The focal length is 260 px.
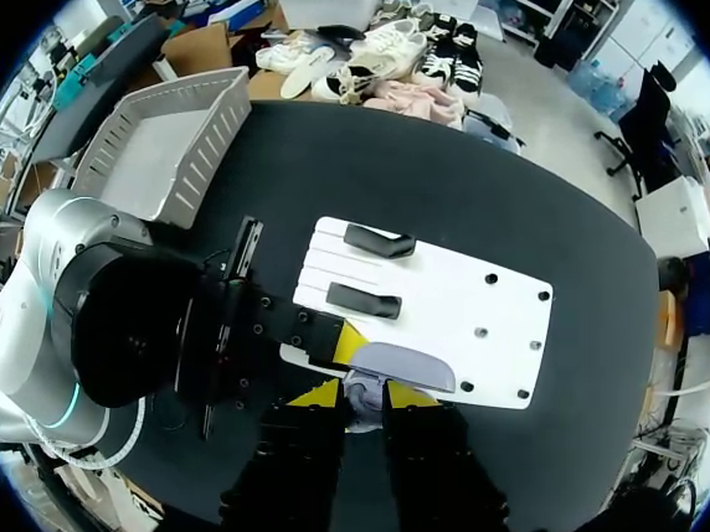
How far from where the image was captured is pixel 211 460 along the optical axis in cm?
22.9

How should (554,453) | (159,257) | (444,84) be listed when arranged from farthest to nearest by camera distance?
(444,84) > (554,453) > (159,257)

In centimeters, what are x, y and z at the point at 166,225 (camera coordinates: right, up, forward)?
(-26.5, 6.2, 29.8)

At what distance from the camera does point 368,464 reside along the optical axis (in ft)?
0.76

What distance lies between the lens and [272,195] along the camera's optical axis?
30.1 cm

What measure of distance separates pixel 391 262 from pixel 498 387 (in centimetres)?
18.8

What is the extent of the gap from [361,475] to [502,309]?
9.87 inches

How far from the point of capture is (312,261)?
273 mm

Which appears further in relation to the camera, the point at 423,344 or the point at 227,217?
the point at 227,217

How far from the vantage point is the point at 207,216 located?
0.30 metres

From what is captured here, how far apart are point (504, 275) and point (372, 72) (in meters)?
0.58

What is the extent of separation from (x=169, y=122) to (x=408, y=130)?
434 millimetres

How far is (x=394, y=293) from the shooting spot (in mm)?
264

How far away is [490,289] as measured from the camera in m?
0.26

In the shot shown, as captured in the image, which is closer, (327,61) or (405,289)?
(405,289)

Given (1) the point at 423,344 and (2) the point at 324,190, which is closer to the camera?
(1) the point at 423,344

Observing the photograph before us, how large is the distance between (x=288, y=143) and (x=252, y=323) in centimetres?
28.0

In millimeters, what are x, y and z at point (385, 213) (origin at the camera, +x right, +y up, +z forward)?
(34, 59, 292)

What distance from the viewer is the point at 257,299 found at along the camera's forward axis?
12.3cm

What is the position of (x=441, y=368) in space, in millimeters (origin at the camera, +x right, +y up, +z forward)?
(36, -43, 100)

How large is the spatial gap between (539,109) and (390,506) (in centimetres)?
222.6

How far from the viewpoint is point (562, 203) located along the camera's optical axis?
11.67 inches

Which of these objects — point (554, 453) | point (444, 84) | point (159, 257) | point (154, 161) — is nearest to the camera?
point (159, 257)
